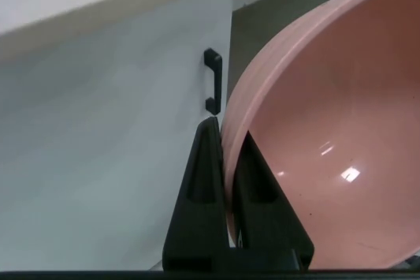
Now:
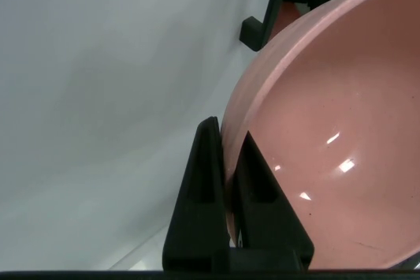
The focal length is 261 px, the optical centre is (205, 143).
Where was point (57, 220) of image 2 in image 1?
[97, 222]
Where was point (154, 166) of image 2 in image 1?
[156, 192]
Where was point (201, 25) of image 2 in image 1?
[176, 111]
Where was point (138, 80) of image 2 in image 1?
[145, 138]
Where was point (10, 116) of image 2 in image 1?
[90, 156]
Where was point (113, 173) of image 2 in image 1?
[130, 193]
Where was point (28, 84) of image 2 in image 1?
[100, 143]
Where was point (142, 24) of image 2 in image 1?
[147, 115]
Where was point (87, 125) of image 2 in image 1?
[119, 162]
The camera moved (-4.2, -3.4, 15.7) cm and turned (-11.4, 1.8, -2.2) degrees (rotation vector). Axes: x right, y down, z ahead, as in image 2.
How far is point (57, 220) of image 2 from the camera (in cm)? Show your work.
Same point in image 1: (97, 222)
Lens distortion: small
Corrected for the turn = (97, 222) rotated by (11.4, -1.8, 2.2) degrees = (90, 164)
Disparity in y = 164 - 220 = -56 px
Pixels from centre = 164 - 143 = 21 px
Depth = (focal length · move down - pixels from centre · move ahead) / disparity = (261 · (-3.4) - 21 · 15.7) / (-56) = (-887.4 - 329.7) / (-56) = -1217.1 / (-56) = 21.7 cm
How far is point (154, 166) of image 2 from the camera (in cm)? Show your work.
Same point in image 1: (156, 192)
Lens distortion: small
Corrected for the turn = (156, 192) rotated by (11.4, -1.8, 2.2) degrees = (147, 138)
Disparity in y = 138 - 166 = -28 px
Pixels from centre = 138 - 143 = -5 px
Depth = (focal length · move down - pixels from centre · move ahead) / disparity = (261 · (-3.4) - (-5) · 15.7) / (-28) = (-887.4 - (-78.5)) / (-28) = -808.9 / (-28) = 28.9 cm
